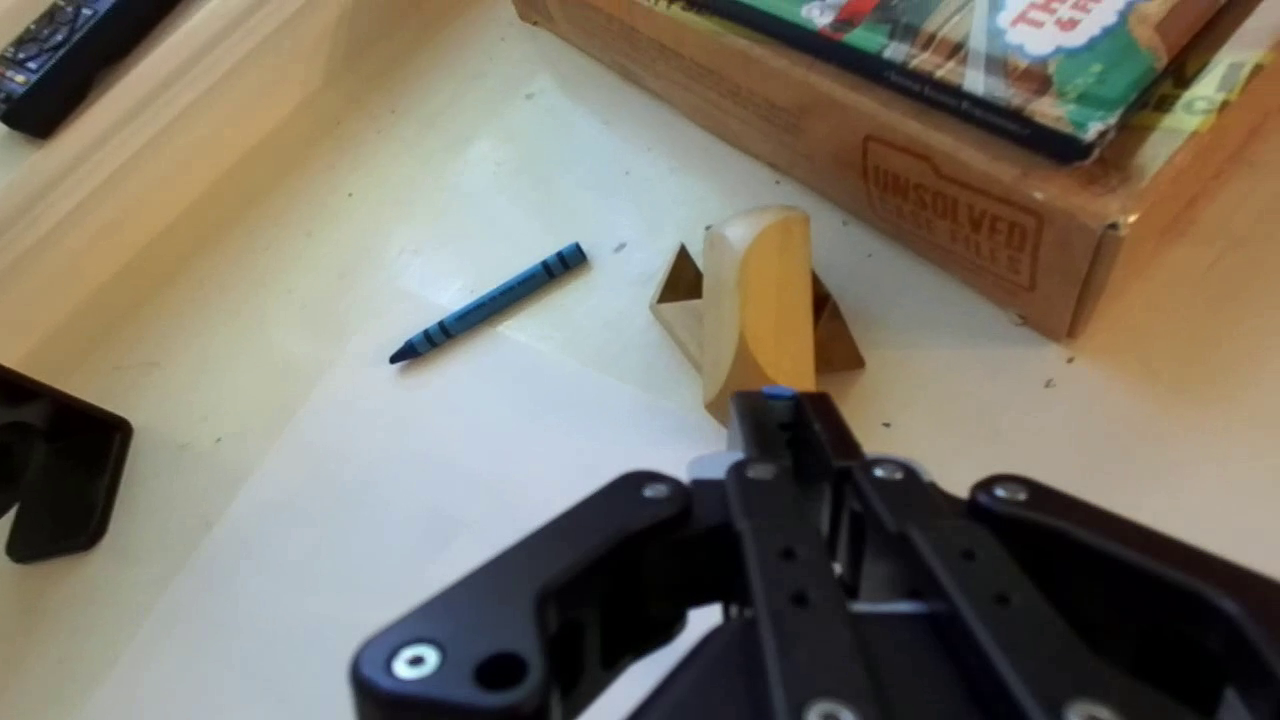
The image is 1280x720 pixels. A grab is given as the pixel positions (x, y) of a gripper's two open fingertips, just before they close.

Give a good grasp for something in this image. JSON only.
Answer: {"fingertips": [[480, 284], [502, 337]]}

